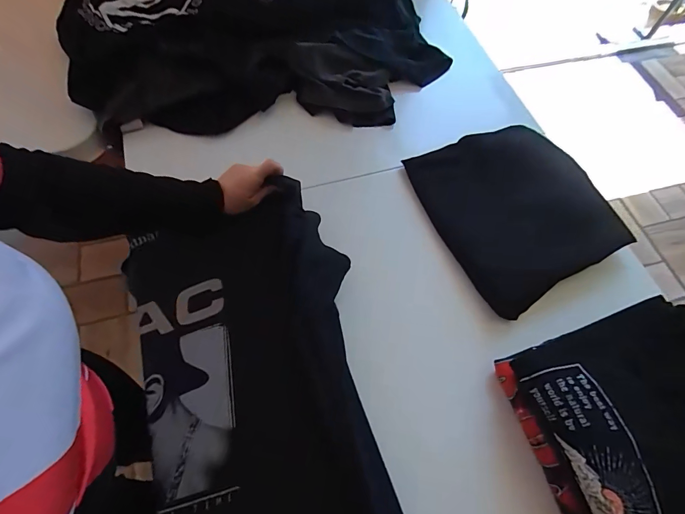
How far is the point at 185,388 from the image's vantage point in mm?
475

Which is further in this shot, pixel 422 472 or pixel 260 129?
pixel 260 129

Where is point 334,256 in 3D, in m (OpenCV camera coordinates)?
(-0.012, -0.001, 0.531)

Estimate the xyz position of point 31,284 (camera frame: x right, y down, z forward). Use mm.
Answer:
(-191, 17, 232)

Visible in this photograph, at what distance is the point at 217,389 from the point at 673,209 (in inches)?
77.54

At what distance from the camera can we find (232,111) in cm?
69.6

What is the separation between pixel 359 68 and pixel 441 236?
14.59 inches

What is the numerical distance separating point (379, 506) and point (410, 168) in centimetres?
49.5

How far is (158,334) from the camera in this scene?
50.9cm

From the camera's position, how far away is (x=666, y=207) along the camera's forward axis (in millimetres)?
1620

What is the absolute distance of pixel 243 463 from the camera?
0.437 meters

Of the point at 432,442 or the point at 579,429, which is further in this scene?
the point at 432,442

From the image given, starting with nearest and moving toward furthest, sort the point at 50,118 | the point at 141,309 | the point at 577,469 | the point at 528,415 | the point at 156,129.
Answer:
the point at 577,469 → the point at 528,415 → the point at 141,309 → the point at 156,129 → the point at 50,118

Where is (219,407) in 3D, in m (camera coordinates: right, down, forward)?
(-0.151, 0.185, 0.463)

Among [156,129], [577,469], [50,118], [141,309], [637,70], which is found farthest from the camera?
[637,70]

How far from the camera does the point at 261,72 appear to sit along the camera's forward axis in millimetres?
671

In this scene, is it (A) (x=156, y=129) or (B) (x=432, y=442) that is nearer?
(B) (x=432, y=442)

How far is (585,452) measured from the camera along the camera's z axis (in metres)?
0.397

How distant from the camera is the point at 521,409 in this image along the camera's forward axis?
1.552 ft

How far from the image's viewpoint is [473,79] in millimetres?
812

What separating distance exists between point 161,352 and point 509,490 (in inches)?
18.59

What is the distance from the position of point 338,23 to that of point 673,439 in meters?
0.817

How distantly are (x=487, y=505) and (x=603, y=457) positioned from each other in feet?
0.499
